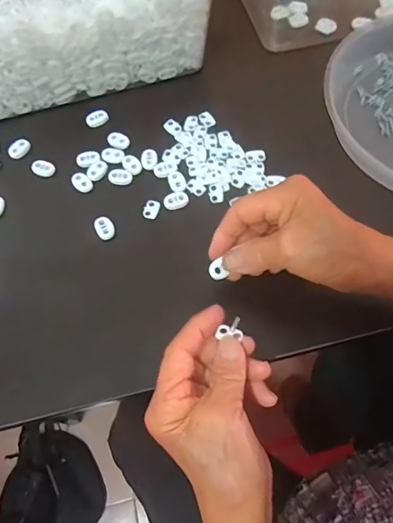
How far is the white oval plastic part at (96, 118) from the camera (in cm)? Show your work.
Edges: (86, 123), (108, 114)
Physical span ≈ 2.5 cm
Span in the image = √((108 - 86)² + (123 - 114)²) = 24 px
Focal length ≈ 420 px
Distance from the camera = focal length × physical span / span in the image = 420 × 2.5 / 24 = 43.8 cm
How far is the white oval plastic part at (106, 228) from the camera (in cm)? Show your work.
Edges: (99, 217), (110, 240)
Physical span ≈ 2.3 cm
Span in the image = √((110 - 99)² + (240 - 217)²) = 25 px
Distance from the camera = focal length × physical span / span in the image = 420 × 2.3 / 25 = 38.6 cm
